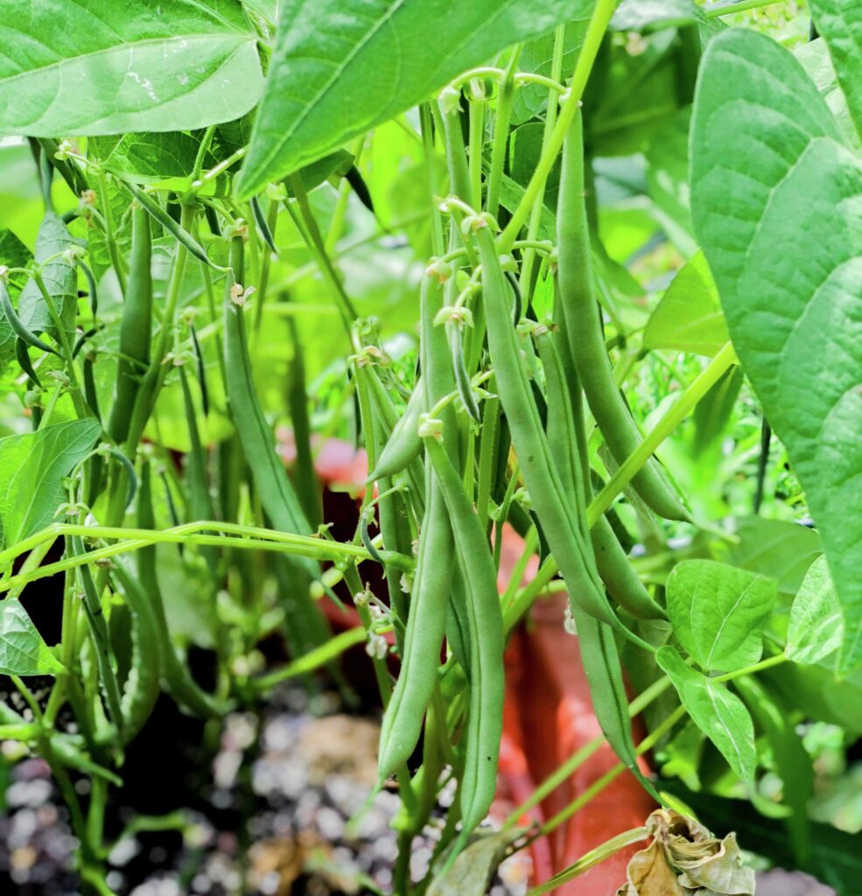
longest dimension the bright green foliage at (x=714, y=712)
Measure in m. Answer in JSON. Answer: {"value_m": 0.041}
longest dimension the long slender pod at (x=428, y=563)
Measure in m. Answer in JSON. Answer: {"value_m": 0.132}
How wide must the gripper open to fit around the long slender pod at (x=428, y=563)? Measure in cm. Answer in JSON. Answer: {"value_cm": 0.9}
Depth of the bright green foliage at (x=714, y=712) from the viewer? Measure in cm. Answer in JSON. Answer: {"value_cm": 38.5}
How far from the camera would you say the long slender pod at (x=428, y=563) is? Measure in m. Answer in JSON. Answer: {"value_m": 0.378}
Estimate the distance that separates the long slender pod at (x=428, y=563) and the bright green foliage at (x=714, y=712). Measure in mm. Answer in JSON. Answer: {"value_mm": 88}
